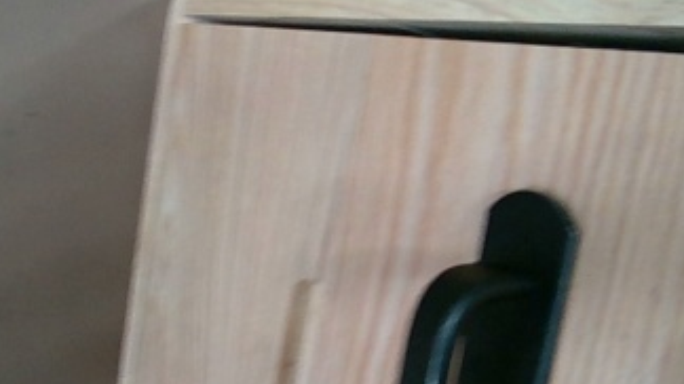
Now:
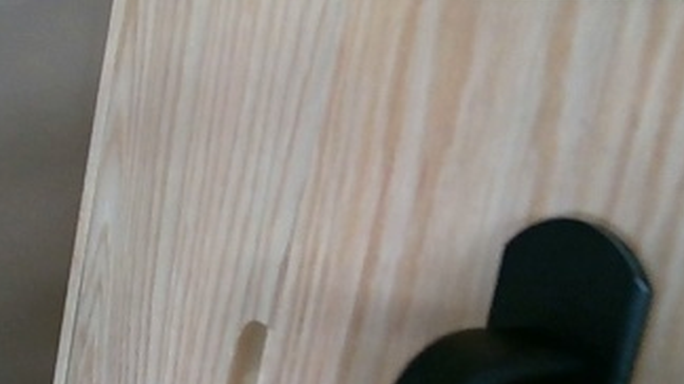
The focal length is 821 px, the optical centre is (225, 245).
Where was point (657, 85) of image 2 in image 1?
[578, 103]
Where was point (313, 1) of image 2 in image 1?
[342, 38]
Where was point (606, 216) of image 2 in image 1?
[550, 188]
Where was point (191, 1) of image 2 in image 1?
[239, 33]
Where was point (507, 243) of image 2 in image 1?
[489, 208]
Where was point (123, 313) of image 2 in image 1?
[189, 283]
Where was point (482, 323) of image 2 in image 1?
[472, 261]
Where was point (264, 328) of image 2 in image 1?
[312, 284]
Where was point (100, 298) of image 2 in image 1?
[166, 273]
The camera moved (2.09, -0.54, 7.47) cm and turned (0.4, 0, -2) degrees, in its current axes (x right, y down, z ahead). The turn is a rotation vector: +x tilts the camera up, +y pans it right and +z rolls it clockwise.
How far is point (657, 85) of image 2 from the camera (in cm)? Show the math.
In image 1: (578, 103)
Lens distortion: small
With the camera's turn undone = (578, 103) rotated by (-0.4, 0, 2) degrees = (582, 121)
Disparity in x = 582 - 657 = -75 px
Pixels from centre = 582 - 225 = 357 px
Depth = (focal length · move right - pixels from centre · move ahead) / disparity = (821 · 2.09 - 357 · 7.47) / (-75) = (1715.89 - 2666.79) / (-75) = -950.9 / (-75) = 12.7 cm
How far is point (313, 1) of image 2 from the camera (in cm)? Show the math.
In image 1: (342, 38)
Lens distortion: small
With the camera's turn undone = (342, 38) rotated by (-0.4, 0, 2) degrees = (349, 48)
Disparity in y = 48 - 1 = 47 px
Pixels from centre = 48 - 245 = -197 px
Depth = (focal length · move down - pixels from centre · move ahead) / disparity = (821 · (-0.54) - (-197) · 7.47) / 47 = (-443.34 - (-1471.59)) / 47 = 1028.25 / 47 = 21.9 cm
